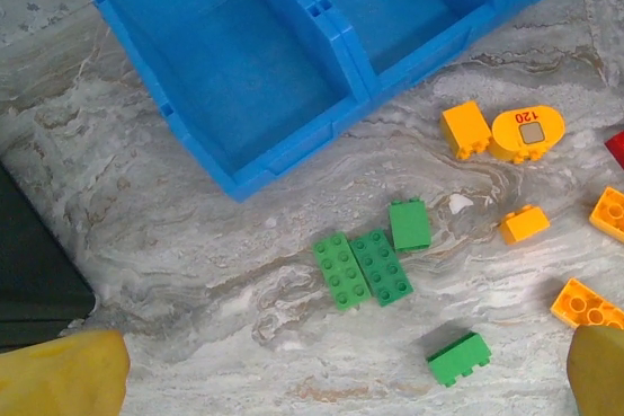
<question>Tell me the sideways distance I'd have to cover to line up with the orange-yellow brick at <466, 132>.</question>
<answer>right 11.1 cm</answer>
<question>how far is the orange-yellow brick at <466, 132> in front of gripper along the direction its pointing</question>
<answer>31.4 cm</answer>
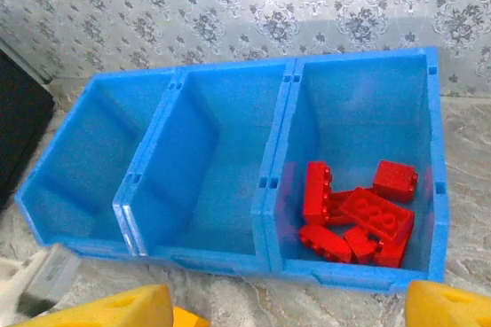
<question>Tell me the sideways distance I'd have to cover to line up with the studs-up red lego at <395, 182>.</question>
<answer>right 11.9 cm</answer>
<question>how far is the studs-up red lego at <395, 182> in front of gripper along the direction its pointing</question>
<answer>26.3 cm</answer>
